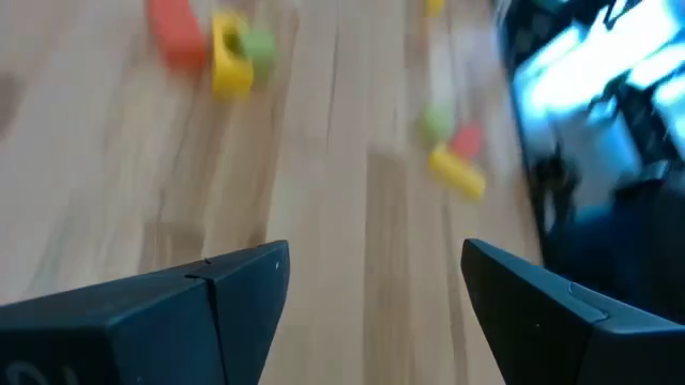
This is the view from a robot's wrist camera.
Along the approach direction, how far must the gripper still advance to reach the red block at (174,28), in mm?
I'd say 203 millimetres.
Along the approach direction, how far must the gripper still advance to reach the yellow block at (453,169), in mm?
I'd say 265 millimetres.
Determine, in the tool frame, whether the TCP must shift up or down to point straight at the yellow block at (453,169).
Go down.
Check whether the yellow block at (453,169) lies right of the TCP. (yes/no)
yes
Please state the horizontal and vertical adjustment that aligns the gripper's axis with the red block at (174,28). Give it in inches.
It's 5.7 inches to the left and 3.4 inches up.
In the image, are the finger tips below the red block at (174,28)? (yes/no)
Yes.
